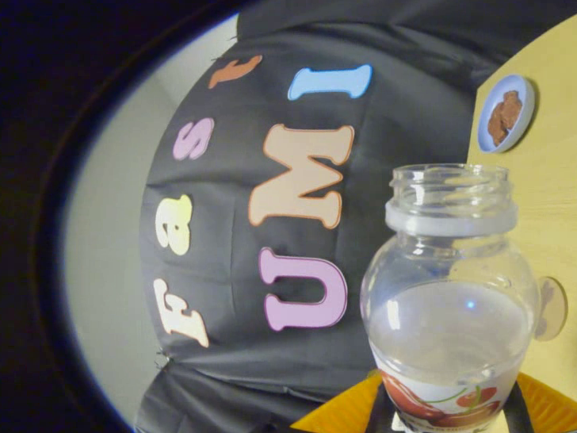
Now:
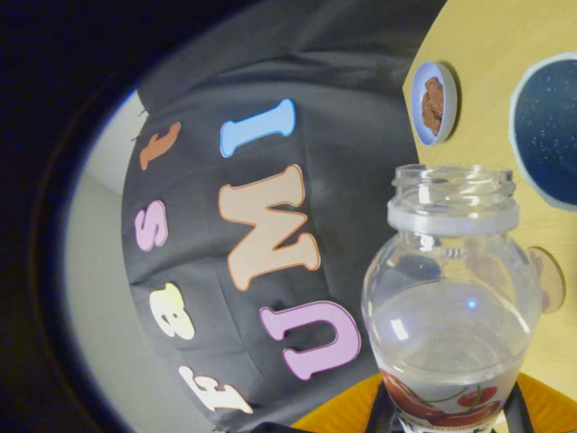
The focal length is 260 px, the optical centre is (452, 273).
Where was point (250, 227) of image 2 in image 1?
[286, 169]
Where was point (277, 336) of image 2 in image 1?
[267, 279]
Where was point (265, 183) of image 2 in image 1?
[316, 134]
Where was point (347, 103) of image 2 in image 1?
[426, 85]
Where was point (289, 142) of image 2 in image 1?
[353, 104]
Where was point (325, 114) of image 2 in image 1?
[396, 90]
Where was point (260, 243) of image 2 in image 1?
[288, 187]
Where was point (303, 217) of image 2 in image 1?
[338, 176]
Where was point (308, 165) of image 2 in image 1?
[362, 130]
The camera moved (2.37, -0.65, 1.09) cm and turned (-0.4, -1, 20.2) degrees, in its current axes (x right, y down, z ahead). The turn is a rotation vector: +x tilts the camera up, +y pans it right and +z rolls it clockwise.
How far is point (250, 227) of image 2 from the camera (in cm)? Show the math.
Match in image 1: (286, 169)
Lens distortion: too large to triangulate
Estimated depth ≈ 57.2 cm
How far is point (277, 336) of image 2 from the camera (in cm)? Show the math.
Match in image 1: (267, 279)
Lens distortion: too large to triangulate
Estimated depth ≈ 65.3 cm
